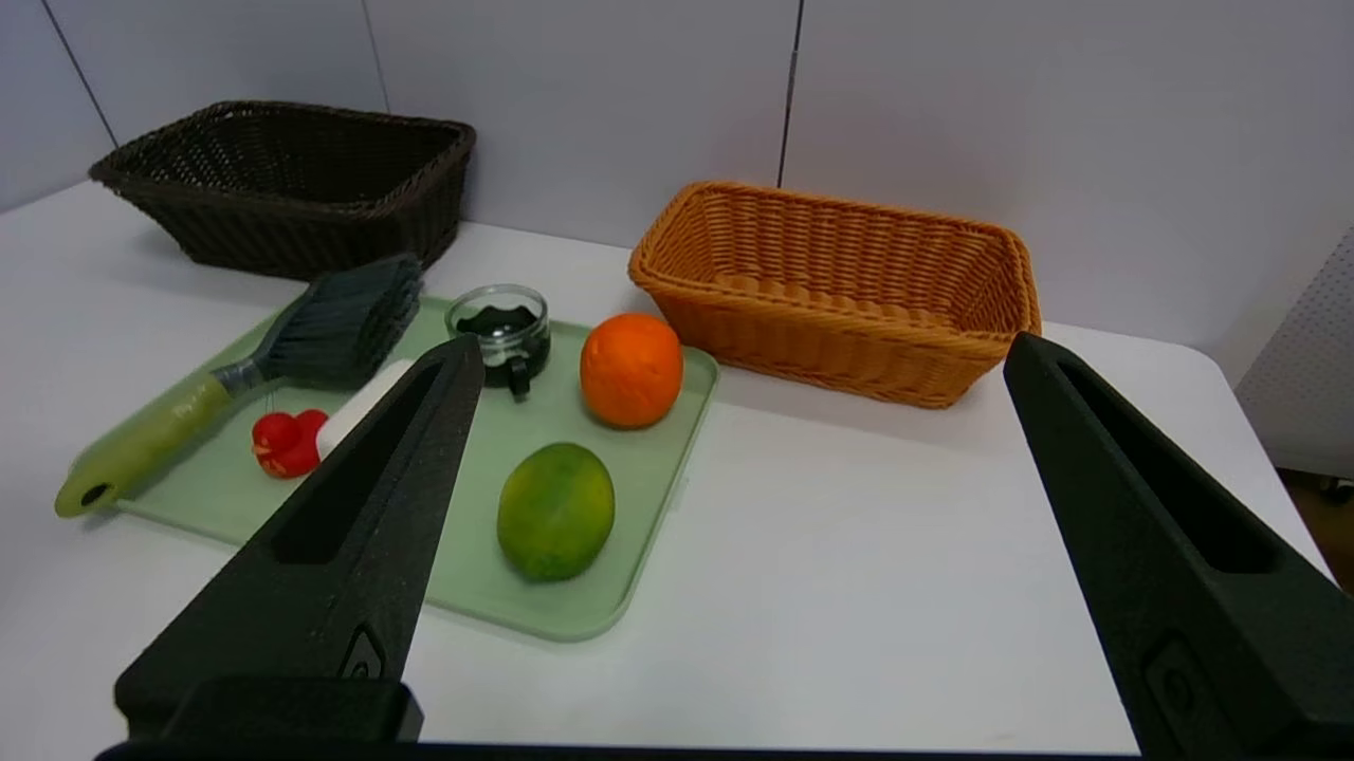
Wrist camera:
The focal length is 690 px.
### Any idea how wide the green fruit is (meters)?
0.062 metres.

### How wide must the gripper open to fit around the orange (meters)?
0.069 metres.

